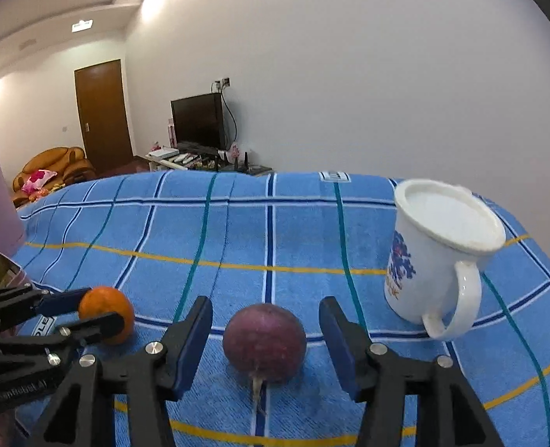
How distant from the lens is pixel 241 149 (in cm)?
171.0

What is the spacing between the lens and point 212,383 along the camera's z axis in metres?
0.135

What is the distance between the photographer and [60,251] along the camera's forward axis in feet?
0.858

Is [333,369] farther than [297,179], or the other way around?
[297,179]

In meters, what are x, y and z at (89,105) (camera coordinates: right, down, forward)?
(-3.081, -2.089, 2.770)

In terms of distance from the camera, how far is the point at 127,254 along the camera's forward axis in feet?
0.833

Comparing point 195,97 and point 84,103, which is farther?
point 84,103

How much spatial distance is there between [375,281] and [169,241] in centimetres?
23.9

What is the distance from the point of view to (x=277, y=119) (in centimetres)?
138.1

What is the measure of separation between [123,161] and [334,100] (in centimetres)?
404.0

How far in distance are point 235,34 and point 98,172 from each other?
353.2 centimetres

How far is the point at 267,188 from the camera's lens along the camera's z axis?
29.4 cm

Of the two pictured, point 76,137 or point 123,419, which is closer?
point 123,419

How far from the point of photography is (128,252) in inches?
10.09

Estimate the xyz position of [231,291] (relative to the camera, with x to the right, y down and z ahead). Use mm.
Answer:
(-40, 63, 214)

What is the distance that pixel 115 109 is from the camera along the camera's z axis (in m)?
3.179

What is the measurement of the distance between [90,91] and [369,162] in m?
4.362

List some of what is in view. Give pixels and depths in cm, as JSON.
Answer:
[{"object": "loose purple fruit", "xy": [265, 341], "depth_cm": 10.5}]
